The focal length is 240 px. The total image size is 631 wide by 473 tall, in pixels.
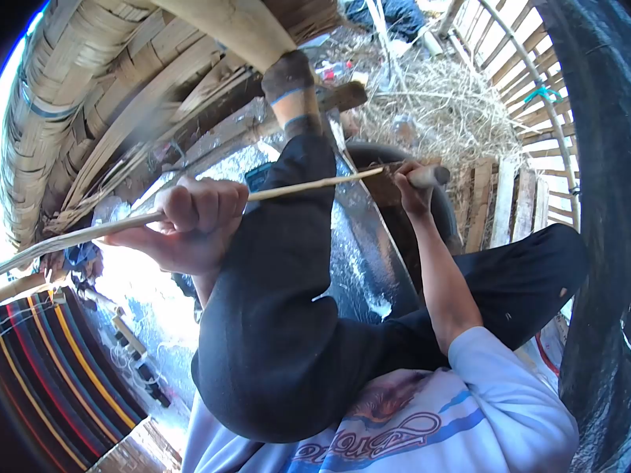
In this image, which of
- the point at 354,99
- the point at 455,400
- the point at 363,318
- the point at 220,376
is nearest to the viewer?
the point at 220,376

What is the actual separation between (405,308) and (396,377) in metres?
0.241

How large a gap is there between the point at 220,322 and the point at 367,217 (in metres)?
0.400

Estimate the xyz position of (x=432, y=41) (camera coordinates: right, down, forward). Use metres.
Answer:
(0.525, -0.935, 0.769)

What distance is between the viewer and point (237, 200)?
18.7 cm

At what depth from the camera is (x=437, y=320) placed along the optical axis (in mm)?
339

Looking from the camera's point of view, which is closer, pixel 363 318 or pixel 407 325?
pixel 407 325

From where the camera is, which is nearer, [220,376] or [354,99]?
[220,376]

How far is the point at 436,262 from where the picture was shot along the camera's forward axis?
0.371 m

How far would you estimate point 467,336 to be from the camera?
273 mm

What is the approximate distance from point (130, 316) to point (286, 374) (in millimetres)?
1050

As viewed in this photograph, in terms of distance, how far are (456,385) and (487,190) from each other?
688 mm

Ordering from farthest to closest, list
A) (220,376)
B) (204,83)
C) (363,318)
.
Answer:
(363,318)
(204,83)
(220,376)

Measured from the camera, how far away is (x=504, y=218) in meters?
0.637

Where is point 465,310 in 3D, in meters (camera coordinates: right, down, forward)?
(0.232, 0.120, 0.314)

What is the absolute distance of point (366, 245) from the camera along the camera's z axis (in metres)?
0.500

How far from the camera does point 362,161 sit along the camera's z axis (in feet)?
2.190

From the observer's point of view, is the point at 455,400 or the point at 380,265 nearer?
the point at 455,400

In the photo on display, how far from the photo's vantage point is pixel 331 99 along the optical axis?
45.9 cm

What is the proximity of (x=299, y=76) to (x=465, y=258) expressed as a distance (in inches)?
20.22

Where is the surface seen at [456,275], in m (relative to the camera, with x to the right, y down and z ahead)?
(0.230, 0.067, 0.348)

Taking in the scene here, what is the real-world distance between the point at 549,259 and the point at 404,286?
0.326m

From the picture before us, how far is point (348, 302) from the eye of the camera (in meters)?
0.536
